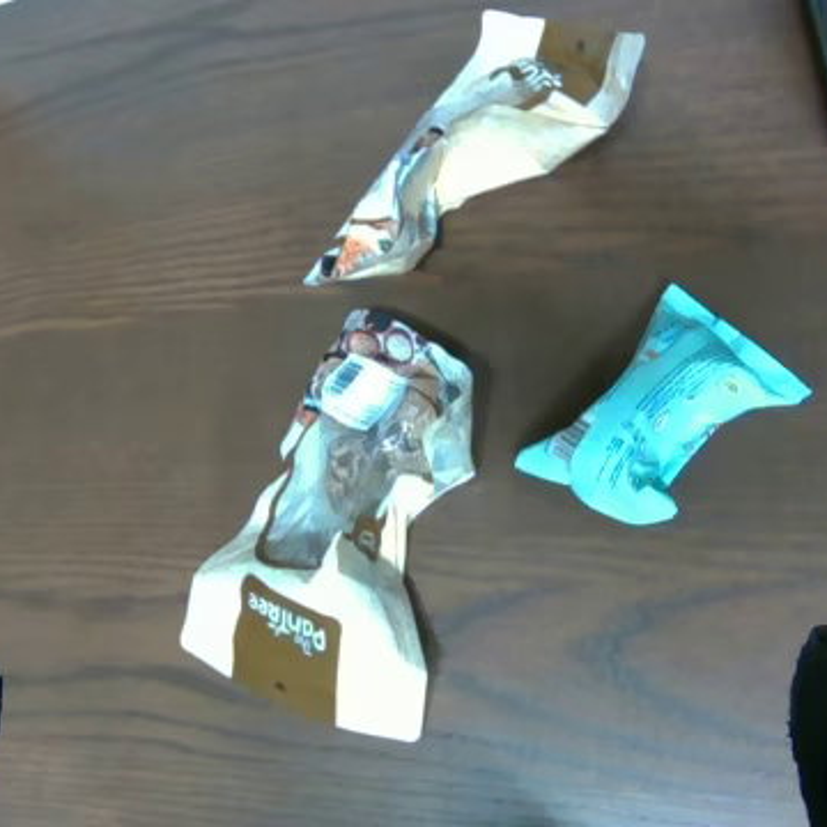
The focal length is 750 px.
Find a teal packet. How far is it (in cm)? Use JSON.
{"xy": [701, 377], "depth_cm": 34.8}
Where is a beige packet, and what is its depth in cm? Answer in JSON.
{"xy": [299, 619], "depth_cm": 37.7}
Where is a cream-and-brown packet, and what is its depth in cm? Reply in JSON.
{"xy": [534, 102], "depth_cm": 40.5}
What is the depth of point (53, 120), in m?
0.617
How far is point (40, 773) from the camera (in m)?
0.445
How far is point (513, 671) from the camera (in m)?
0.376
